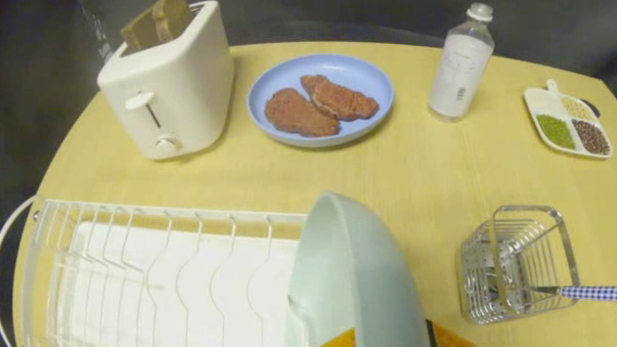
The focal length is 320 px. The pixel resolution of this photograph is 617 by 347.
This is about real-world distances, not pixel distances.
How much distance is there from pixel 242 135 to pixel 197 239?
17.9cm

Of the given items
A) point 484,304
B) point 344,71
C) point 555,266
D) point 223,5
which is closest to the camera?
point 484,304

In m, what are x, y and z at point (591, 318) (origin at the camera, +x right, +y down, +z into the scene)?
(0.312, 0.190, 0.221)

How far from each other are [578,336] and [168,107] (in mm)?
567

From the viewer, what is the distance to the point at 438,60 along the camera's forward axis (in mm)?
528

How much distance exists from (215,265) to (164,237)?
0.083 metres

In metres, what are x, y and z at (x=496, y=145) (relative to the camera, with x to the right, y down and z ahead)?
(0.258, -0.052, 0.392)

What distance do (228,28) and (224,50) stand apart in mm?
309

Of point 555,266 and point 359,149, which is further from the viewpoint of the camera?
point 359,149

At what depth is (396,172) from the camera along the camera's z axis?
380 millimetres

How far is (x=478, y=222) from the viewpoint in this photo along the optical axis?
325 millimetres

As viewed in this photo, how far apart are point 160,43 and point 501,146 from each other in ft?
1.640

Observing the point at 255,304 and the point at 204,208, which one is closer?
the point at 255,304

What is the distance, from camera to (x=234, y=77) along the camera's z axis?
21.24 inches

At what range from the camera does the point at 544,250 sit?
28.3cm

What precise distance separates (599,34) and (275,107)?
0.729 metres

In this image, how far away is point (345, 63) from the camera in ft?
1.623

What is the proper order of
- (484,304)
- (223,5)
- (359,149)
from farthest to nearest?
(223,5) → (359,149) → (484,304)

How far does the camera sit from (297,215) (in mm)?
335

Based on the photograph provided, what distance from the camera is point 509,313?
0.652ft

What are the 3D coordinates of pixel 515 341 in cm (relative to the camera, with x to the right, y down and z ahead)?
(20.0, 19.8, 23.2)

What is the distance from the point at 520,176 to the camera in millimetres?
356

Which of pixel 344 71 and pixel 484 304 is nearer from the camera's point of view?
pixel 484 304
